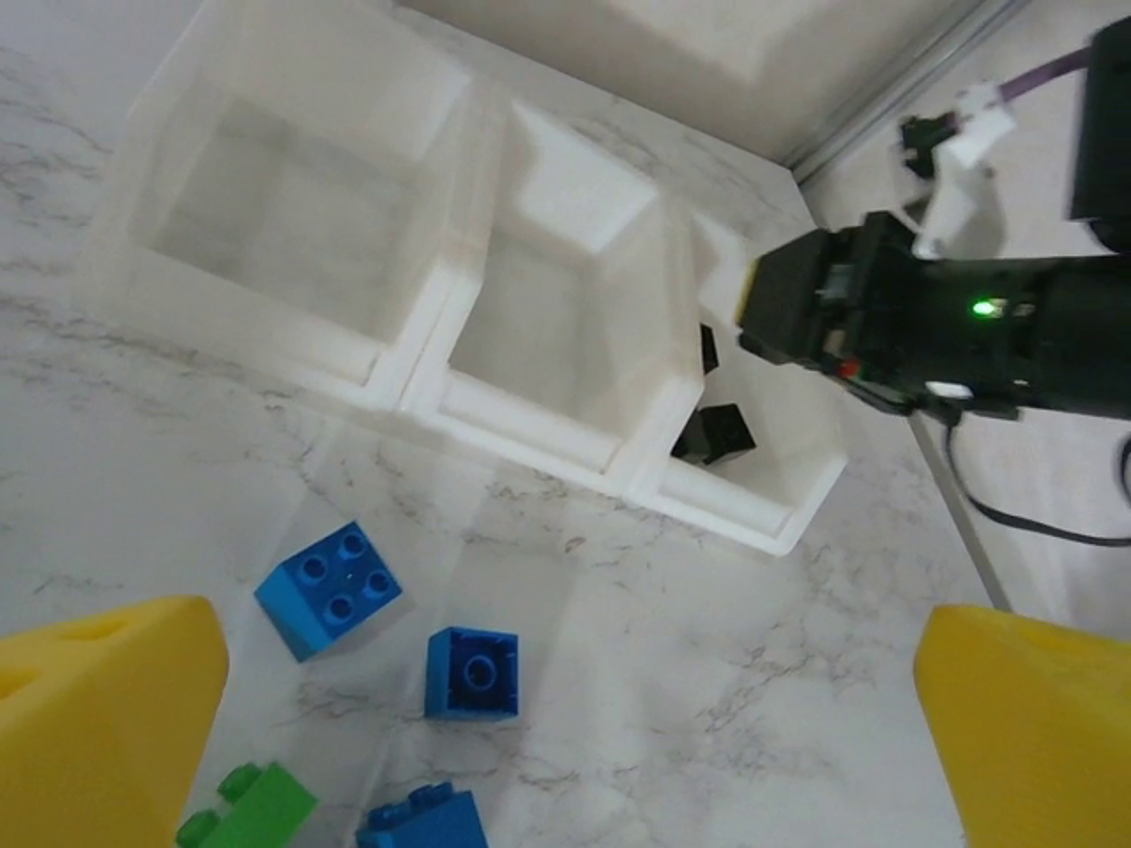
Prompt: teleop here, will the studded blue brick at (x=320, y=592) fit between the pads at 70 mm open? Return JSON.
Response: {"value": true}

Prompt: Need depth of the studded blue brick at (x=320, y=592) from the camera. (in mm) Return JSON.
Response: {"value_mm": 231}

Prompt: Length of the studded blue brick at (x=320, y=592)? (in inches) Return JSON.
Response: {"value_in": 1.8}

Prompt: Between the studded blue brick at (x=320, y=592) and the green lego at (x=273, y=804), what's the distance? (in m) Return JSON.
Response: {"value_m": 0.063}

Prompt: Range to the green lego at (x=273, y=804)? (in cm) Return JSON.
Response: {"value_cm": 20.3}

